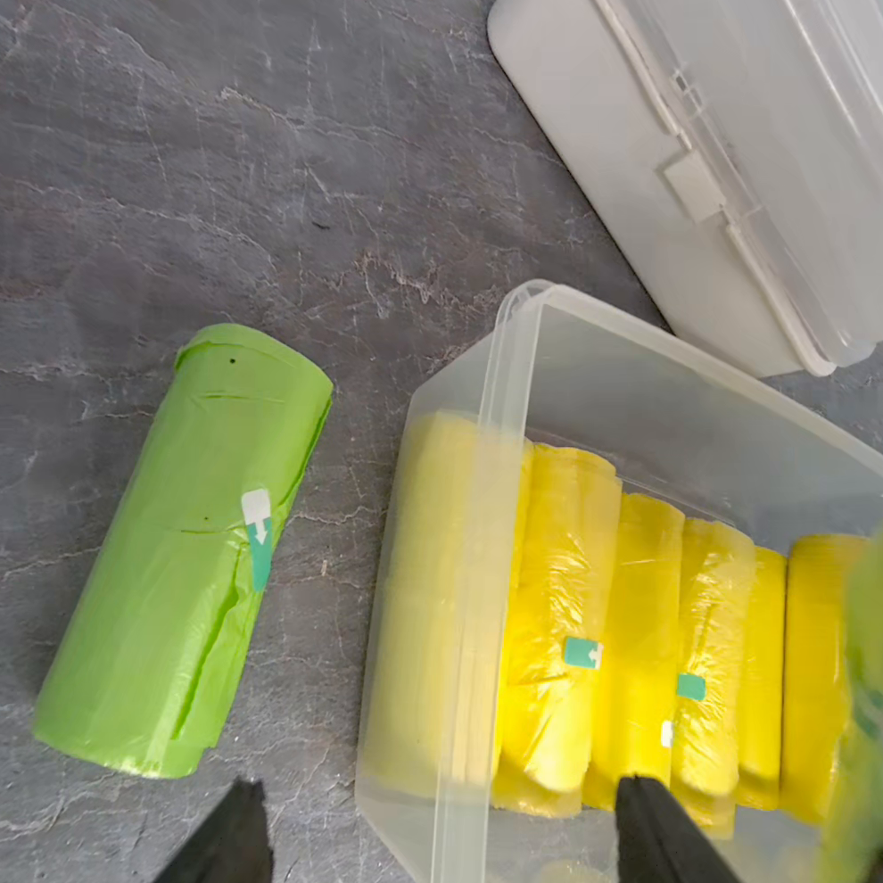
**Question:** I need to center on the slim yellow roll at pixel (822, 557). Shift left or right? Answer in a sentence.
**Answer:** From the hand's current position, the slim yellow roll at pixel (822, 557) is to the right.

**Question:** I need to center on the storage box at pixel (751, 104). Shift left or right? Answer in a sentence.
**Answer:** From the hand's current position, the storage box at pixel (751, 104) is to the right.

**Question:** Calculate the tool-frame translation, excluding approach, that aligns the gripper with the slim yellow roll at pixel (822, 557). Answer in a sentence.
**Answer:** The gripper should go 20.8 centimeters to the right and 9.1 centimeters down.

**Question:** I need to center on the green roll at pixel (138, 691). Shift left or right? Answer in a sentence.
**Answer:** From the hand's current position, the green roll at pixel (138, 691) is to the left.

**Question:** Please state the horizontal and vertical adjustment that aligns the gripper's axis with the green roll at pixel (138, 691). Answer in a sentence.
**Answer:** The gripper should go 8.0 centimeters to the left and 3.1 centimeters down.

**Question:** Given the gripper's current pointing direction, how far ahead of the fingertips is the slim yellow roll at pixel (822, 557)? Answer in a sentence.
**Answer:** The forward offset of the slim yellow roll at pixel (822, 557) from the gripper's fingertips along the approach axis is 20.7 centimeters.

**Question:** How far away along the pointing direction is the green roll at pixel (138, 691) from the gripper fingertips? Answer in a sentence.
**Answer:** The green roll at pixel (138, 691) lies ahead of the gripper tips, along the gripper axis, by 5.7 centimeters.

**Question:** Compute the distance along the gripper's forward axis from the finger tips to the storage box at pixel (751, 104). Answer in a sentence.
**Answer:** Along where the gripper points, the separation between its tips and the storage box at pixel (751, 104) is 24.8 centimeters.

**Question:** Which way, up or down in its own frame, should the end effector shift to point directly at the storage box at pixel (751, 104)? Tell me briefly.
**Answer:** It's up in the gripper's frame.

